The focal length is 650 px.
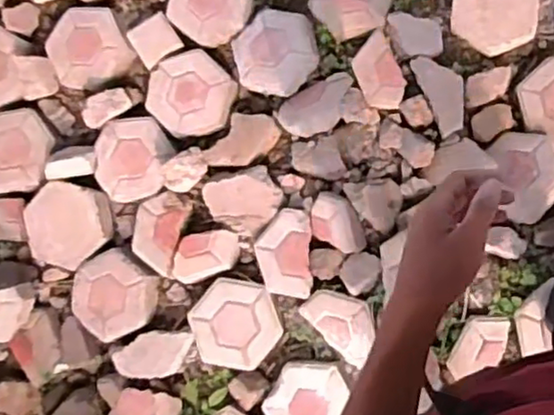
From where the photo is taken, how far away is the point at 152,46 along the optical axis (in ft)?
5.667

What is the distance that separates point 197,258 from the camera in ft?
5.257

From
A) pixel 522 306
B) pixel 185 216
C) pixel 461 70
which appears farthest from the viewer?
pixel 185 216

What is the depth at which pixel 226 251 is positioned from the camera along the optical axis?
1.605 metres

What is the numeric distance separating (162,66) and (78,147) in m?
0.306

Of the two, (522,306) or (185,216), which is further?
(185,216)

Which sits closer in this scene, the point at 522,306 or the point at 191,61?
the point at 522,306

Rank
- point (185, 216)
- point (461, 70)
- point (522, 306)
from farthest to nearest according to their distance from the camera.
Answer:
point (185, 216) > point (461, 70) > point (522, 306)

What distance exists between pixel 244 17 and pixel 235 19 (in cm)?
2.2

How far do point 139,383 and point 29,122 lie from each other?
0.709 metres

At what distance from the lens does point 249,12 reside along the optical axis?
1.682 m

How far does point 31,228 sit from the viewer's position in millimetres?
1772

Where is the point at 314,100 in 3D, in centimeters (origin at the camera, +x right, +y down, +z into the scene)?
(9.9, -26.2, 160.0)

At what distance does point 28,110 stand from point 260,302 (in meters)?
0.782

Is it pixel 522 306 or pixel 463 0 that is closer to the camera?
pixel 522 306

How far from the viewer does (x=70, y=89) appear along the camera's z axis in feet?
5.907

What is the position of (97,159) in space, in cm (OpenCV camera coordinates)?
(-42.1, -11.8, 173.2)

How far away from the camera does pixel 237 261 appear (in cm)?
160.5

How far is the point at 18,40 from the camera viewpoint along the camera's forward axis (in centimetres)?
184.9

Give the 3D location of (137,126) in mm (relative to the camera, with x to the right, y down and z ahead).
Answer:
(-325, -202, 1711)

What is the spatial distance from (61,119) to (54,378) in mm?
650

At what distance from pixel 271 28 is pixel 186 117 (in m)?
0.301

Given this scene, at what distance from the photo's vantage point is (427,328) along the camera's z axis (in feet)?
1.557
